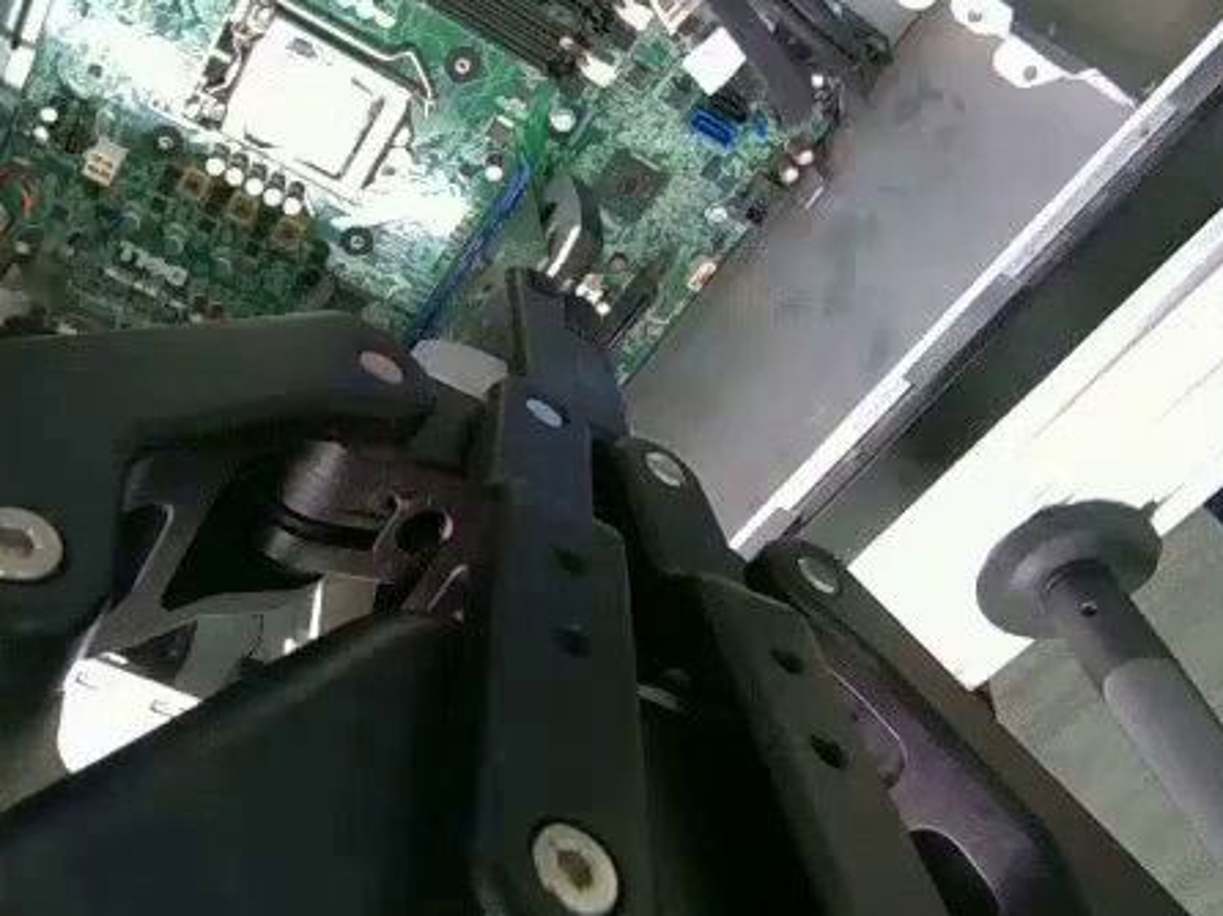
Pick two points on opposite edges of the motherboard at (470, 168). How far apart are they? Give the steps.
True size: about 24.6 cm
Endpoints: (49, 9), (721, 264)
Size in the image = sqrt((721 - 49)^2 + (264 - 9)^2) = 719 px
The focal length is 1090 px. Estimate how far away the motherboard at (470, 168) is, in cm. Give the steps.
Depth = focal length * true size / size in the image = 1090 * 24.6 / 719 = 37.3 cm
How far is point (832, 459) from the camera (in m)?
0.263
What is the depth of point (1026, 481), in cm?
47.9
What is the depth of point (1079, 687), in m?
1.806
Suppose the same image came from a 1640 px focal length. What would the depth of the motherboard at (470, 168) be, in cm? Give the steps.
Depth = focal length * true size / size in the image = 1640 * 24.6 / 719 = 56.1 cm
